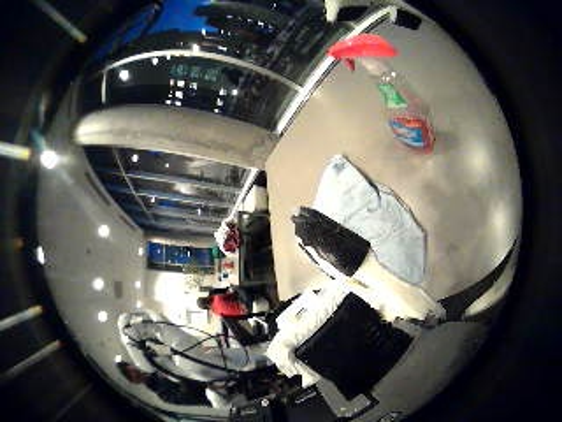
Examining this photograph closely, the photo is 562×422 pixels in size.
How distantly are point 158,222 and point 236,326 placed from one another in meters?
5.682

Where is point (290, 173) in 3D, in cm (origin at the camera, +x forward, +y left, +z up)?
(70.0, -5.8, 18.5)

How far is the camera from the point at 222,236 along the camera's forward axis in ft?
5.518

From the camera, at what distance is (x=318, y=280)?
16.69 inches

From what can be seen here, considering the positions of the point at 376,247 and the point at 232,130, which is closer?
the point at 376,247

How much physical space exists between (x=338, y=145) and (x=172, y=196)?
431.5 cm

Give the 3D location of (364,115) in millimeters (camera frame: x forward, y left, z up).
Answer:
(334, -279, 306)

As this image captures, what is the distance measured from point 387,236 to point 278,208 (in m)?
0.575

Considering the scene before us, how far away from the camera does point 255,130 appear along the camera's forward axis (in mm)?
1595

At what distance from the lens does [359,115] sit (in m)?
0.352

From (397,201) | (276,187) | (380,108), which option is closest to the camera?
(397,201)

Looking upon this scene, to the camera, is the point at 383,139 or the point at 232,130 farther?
the point at 232,130

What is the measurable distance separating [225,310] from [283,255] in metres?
1.769

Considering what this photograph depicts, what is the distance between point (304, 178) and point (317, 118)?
306 millimetres

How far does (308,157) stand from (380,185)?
1.210 ft

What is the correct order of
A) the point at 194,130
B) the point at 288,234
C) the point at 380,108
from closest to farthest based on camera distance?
the point at 380,108 < the point at 288,234 < the point at 194,130

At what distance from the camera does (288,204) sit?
2.192 ft

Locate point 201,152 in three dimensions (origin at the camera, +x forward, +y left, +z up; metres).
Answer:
(1.479, 1.010, 0.715)

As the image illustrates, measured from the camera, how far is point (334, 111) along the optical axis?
45.3cm

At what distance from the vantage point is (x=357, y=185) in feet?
1.031

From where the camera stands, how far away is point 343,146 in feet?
1.358

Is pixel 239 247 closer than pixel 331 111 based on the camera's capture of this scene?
No

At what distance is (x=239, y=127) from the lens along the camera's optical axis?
4.877 feet
